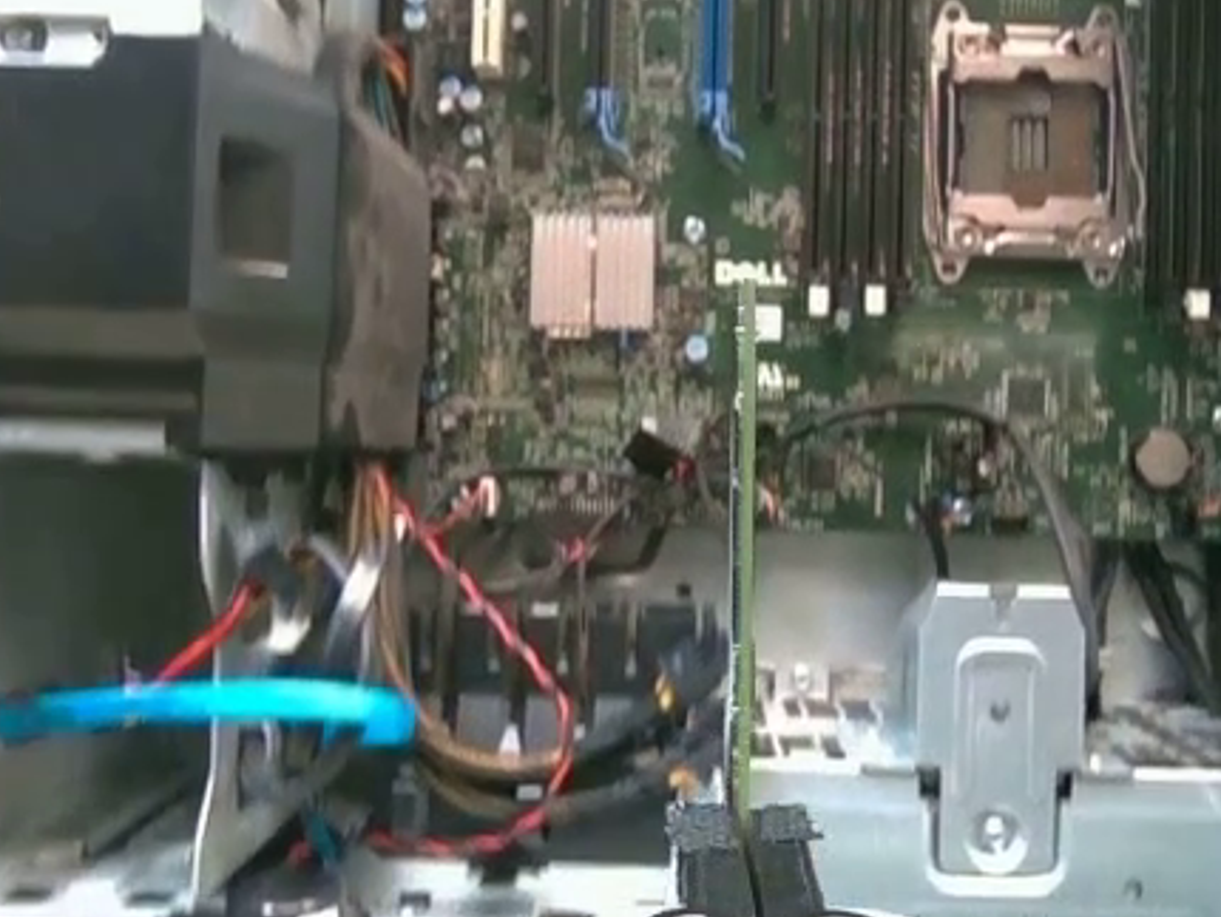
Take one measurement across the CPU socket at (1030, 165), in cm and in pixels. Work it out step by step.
True span ≈ 8.6 cm
Edge pixels: (1027, 259), (1035, 27)
Span in the image = √((1035 − 1027)² + (259 − 27)²) = 232 px
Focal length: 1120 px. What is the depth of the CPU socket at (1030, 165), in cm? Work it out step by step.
Depth = focal length × true span / span in the image = 1120 × 8.6 / 232 = 41.5 cm
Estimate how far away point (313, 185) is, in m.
0.287
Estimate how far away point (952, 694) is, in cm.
32.8
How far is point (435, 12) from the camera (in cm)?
40.9
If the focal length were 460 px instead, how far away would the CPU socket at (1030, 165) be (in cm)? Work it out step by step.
Depth = focal length × true span / span in the image = 460 × 8.6 / 232 = 17.1 cm
